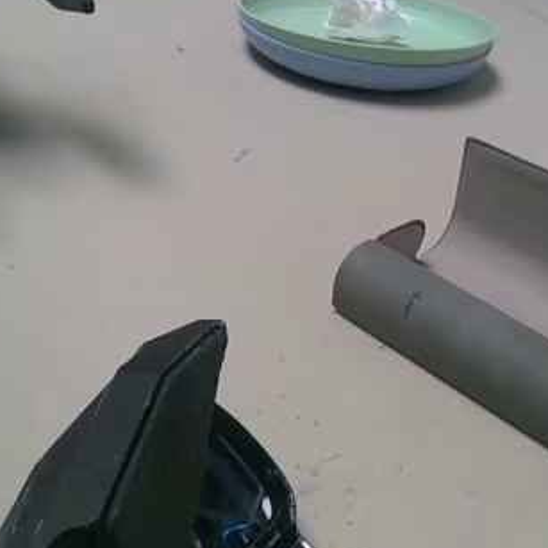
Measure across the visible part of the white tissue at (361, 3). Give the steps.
Actual span ~ 4.5 cm
Opposite edges: (331, 3), (393, 3)
Span in pixels = 393 - 331 = 62 px
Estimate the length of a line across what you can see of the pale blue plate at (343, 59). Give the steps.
Actual span ~ 14.4 cm
Opposite edges: (254, 47), (464, 77)
Span in pixels = sqrt((464 - 254)**2 + (77 - 47)**2) = 212 px
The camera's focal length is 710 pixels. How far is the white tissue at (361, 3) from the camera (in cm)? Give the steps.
Depth = focal length * actual span / span in pixels = 710 * 4.5 / 62 = 51.5 cm
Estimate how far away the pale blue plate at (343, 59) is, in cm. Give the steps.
Depth = focal length * actual span / span in pixels = 710 * 14.4 / 212 = 48.2 cm
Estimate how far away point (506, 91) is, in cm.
51.6
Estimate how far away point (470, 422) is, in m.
0.241
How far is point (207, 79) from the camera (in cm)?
46.0
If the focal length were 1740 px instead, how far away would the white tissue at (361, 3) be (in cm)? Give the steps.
Depth = focal length * actual span / span in pixels = 1740 * 4.5 / 62 = 126.3 cm
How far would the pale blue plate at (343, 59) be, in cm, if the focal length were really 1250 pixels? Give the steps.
Depth = focal length * actual span / span in pixels = 1250 * 14.4 / 212 = 84.9 cm
